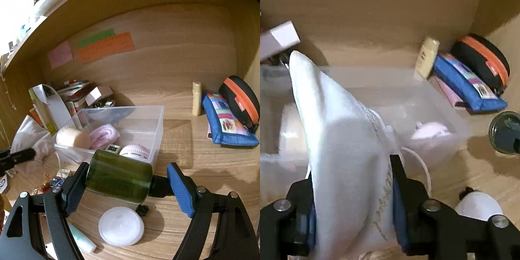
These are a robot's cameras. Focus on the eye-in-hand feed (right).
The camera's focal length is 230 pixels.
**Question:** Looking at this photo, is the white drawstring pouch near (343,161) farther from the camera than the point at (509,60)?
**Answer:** Nope

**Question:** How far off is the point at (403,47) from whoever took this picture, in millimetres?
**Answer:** I'd say 489 millimetres.

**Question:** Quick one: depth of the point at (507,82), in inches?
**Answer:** Looks like 18.4 inches.

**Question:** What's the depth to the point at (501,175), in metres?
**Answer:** Approximately 0.350 metres.

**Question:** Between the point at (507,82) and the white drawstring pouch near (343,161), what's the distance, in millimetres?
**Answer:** Roughly 488 millimetres.

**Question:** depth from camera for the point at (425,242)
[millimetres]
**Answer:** 70 millimetres, roughly.

